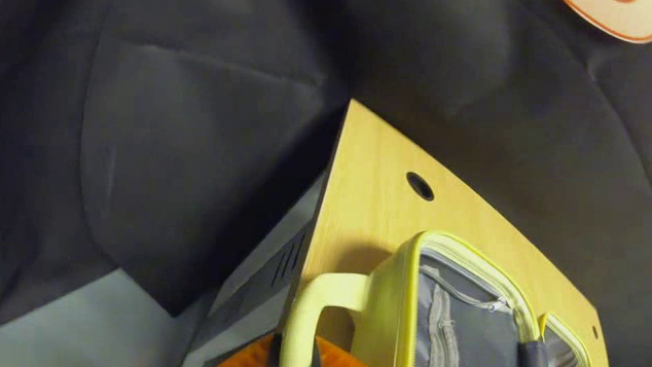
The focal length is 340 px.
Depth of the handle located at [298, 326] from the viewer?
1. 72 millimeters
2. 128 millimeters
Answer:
2
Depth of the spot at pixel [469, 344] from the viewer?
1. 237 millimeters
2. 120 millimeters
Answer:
1
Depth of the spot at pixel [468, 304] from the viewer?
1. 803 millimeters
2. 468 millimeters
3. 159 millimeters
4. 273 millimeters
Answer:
4
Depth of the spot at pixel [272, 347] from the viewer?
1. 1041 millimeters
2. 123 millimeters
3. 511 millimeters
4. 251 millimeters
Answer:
2
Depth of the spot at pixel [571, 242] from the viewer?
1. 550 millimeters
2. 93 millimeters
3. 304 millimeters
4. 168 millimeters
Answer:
1
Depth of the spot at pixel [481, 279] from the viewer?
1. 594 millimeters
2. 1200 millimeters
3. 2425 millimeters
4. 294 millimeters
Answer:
4
